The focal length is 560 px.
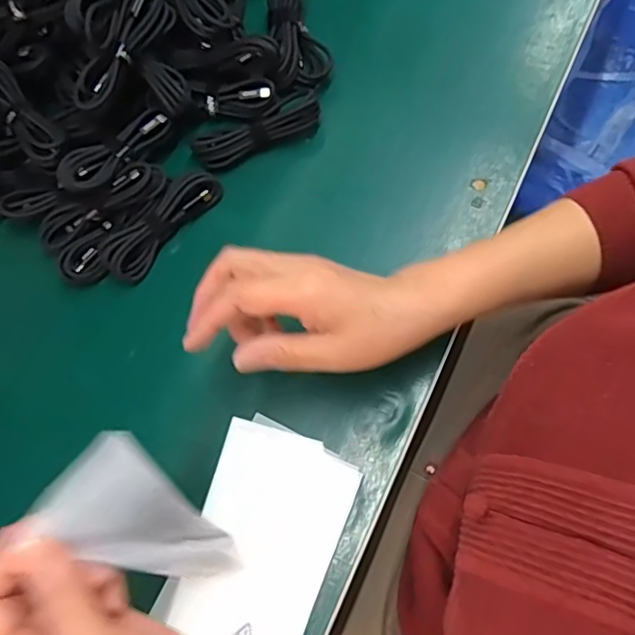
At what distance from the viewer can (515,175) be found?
45.2cm

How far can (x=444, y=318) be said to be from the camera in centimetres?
34.5

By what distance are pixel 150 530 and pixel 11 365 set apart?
0.832ft

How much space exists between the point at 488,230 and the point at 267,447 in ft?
0.775

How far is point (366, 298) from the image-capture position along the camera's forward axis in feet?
1.067

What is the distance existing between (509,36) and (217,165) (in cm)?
28.7

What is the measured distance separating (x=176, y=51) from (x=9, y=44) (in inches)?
5.33

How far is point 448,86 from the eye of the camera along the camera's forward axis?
1.650 ft

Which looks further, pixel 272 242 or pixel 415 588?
pixel 272 242

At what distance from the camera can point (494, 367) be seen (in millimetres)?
490

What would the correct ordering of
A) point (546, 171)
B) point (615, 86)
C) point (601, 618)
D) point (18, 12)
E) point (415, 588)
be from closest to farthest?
point (601, 618) < point (415, 588) < point (18, 12) < point (546, 171) < point (615, 86)

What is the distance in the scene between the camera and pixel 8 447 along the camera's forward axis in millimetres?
456

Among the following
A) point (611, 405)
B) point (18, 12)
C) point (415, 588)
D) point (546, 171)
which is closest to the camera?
point (611, 405)

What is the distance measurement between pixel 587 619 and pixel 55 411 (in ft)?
1.370

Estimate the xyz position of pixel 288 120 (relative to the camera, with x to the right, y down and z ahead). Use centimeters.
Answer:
(-2.4, -16.2, 46.6)

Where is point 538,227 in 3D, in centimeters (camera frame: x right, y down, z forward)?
(14.7, -6.0, 37.6)

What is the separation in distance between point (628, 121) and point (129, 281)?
50.29 inches

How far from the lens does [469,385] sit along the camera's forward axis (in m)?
0.496

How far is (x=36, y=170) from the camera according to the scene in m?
0.476

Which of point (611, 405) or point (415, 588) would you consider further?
point (415, 588)

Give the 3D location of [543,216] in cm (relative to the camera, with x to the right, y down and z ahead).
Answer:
(15.3, -6.8, 38.3)

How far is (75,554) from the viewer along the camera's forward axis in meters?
0.265

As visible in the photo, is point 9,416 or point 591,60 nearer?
point 9,416
